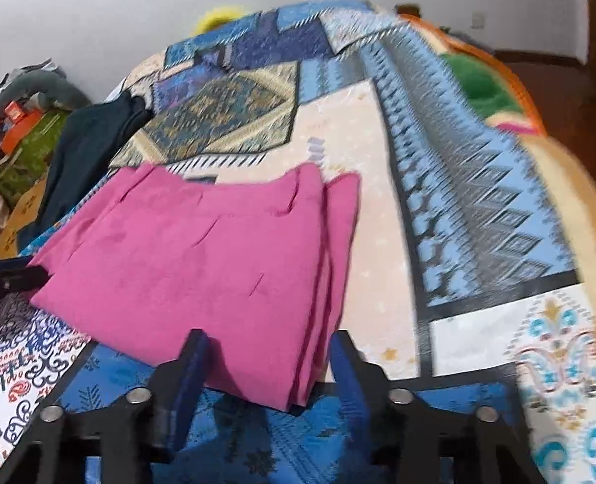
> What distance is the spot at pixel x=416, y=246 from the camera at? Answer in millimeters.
Its depth is about 150 mm.
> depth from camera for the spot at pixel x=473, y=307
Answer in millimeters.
The spot at pixel x=473, y=307 sits about 119 mm away.
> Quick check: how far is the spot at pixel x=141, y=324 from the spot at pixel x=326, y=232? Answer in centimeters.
11.1 cm
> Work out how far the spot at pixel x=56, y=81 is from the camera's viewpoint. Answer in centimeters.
It's about 107.9 cm away.
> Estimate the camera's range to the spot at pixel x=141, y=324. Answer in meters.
Looks like 0.135 m.
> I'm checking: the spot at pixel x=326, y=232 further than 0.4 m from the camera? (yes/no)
no
